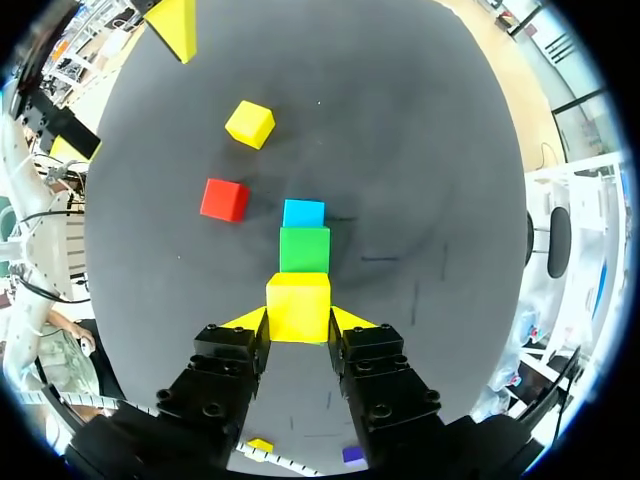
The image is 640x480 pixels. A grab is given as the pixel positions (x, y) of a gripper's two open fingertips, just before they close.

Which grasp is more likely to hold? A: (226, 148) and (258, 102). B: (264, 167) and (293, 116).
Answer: A

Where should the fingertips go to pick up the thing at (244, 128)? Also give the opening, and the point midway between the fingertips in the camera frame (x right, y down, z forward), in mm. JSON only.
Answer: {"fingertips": [[236, 166], [266, 95]], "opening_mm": 79, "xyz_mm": [-52, -98, 175]}

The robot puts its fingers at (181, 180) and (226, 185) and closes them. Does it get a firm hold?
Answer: No

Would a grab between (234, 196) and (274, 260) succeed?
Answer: No

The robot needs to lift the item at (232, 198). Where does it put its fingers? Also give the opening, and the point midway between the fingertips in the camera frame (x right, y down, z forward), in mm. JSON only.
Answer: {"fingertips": [[215, 171], [247, 234]], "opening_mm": 67, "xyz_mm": [-69, -28, 178]}

